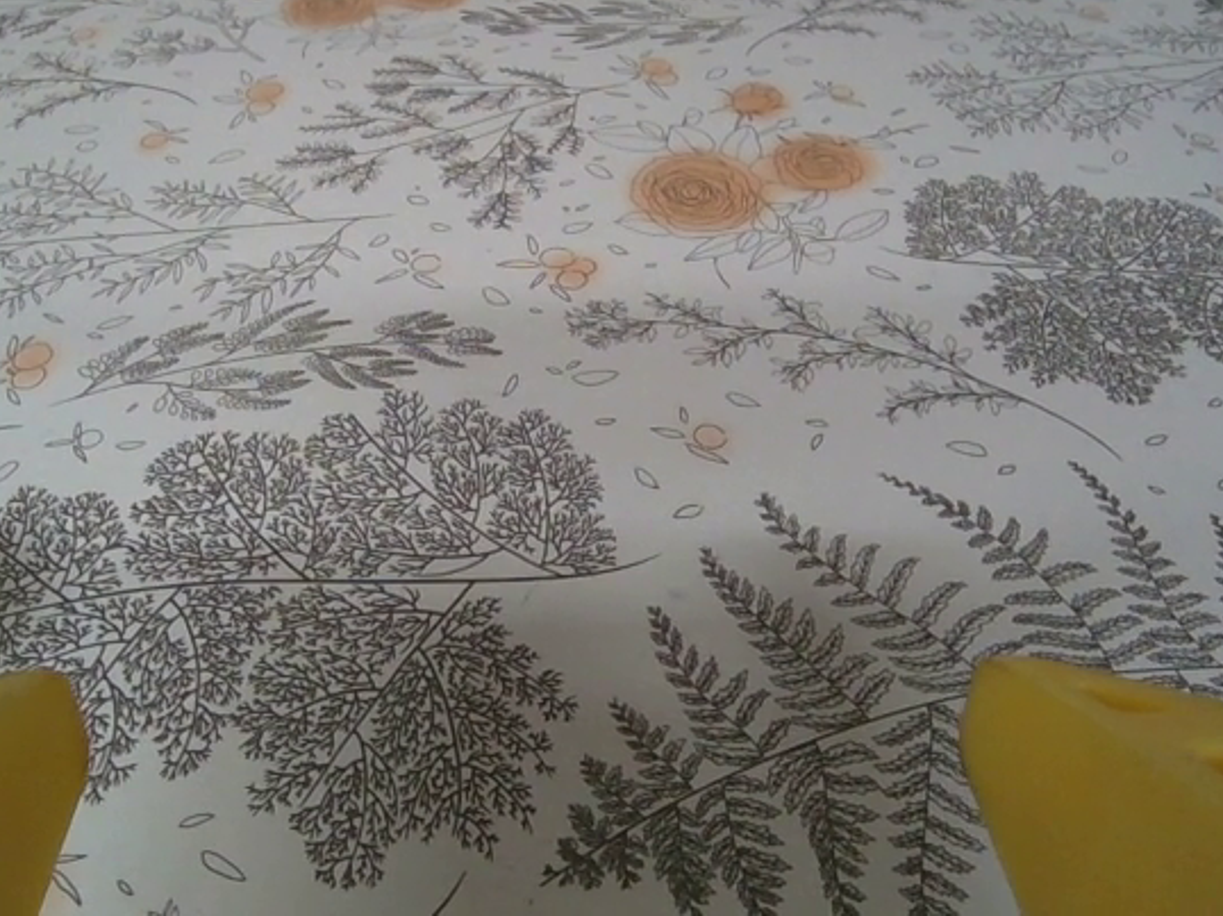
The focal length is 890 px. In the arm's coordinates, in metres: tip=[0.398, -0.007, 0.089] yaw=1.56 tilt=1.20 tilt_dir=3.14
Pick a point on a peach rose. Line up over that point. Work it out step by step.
Peach rose: pixel (692, 194)
Spot straight below the gripper: (538, 889)
Error right in the image: about 0.053 m
Error up in the image: about 0.185 m
Image right, in the arm's axes = (cos(yaw), sin(yaw)) = (cos(1.56), sin(1.56)) = (0.011, 1.000)
Image up, in the arm's axes = (-sin(yaw), cos(yaw)) = (-1.000, 0.011)
Move = error right * image right + error up * image up = 0.053 * (0.011, 1.000) + 0.185 * (-1.000, 0.011) = (-0.184, 0.055) m
Target = tip + move = (0.398, -0.007) + (-0.184, 0.055) = (0.214, 0.048) m
Distance to move = sqrt((-0.184)^2 + 0.055^2) = 0.192 m
Lined up to begin with (within 0.02 m)? 0.192 >= 0.02, so no
